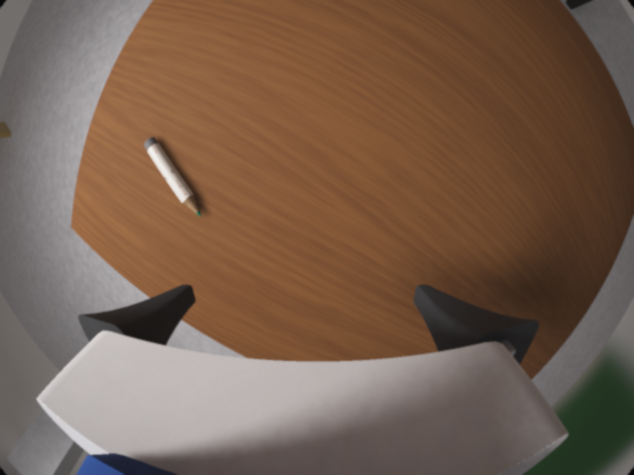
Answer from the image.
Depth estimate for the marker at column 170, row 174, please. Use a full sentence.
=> In this image, the depth of the marker at column 170, row 174 is roughly 22.0 cm.
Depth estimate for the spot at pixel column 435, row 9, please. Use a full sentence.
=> In this image, the depth of the spot at pixel column 435, row 9 is roughly 16.3 cm.
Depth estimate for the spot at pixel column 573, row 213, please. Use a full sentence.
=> In this image, the depth of the spot at pixel column 573, row 213 is roughly 22.3 cm.
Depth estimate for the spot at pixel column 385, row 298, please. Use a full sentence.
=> In this image, the depth of the spot at pixel column 385, row 298 is roughly 26.9 cm.
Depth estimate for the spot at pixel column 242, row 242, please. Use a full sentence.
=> In this image, the depth of the spot at pixel column 242, row 242 is roughly 25.5 cm.
